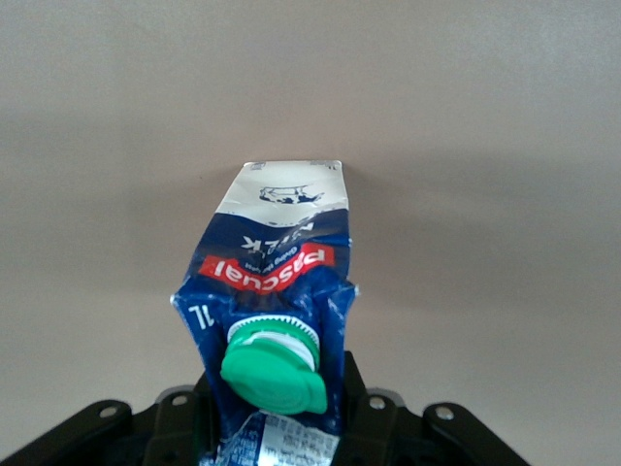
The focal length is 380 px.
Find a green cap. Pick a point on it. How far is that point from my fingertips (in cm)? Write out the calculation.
Where the fingertips would meet: pixel (288, 371), depth ≈ 16.4 cm
Green cap: pixel (270, 364), depth ≈ 11.0 cm
Ahead = object depth − fingertip depth = 11.0 − 16.4 = -5.4 cm
Right of the fingertips ≈ -0.2 cm
Down from the fingertips ≈ -2.1 cm
Total distance = √(ahead² + right² + down²) = √((-5.4)² + (-0.2)² + (-2.1)²) = 5.8 cm
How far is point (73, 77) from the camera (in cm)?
25.9
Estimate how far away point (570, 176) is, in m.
0.287
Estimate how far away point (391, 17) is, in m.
0.245
